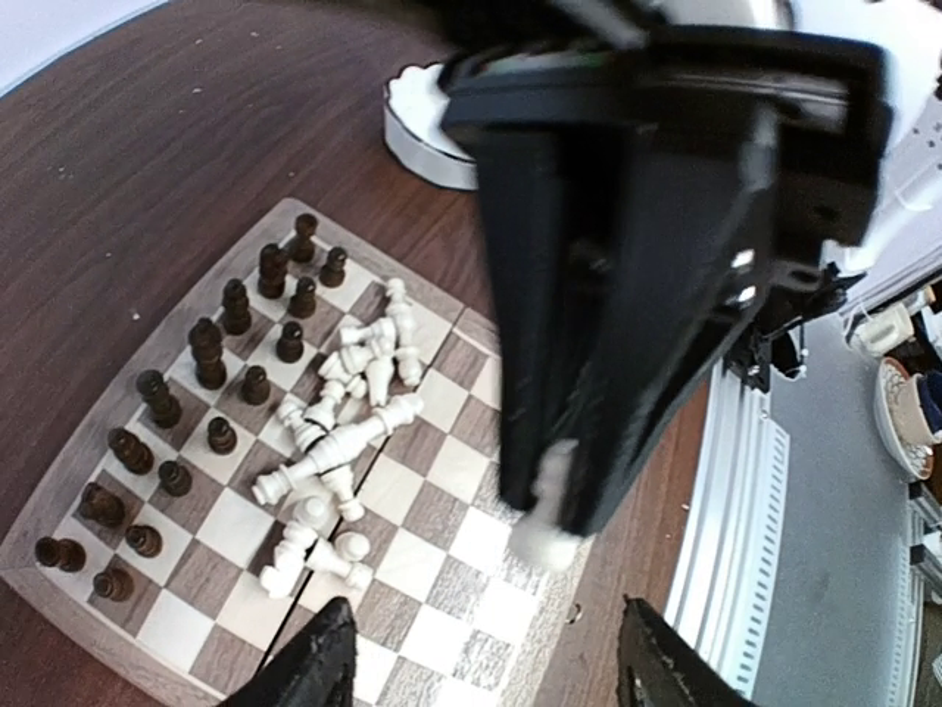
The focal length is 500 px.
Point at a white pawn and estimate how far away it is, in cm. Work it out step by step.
Position in the image: (339, 479)
Edges: (334, 470), (358, 519)
Apparent size = sqrt((358 - 334)**2 + (519 - 470)**2) = 55 px
True size ~ 2.7 cm
Distance = focal length * true size / apparent size = 500 * 2.7 / 55 = 24.5 cm
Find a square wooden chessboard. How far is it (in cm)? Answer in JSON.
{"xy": [459, 625], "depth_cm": 24.0}
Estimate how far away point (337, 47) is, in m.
0.42
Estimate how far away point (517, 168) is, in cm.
9.0
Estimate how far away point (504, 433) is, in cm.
10.1
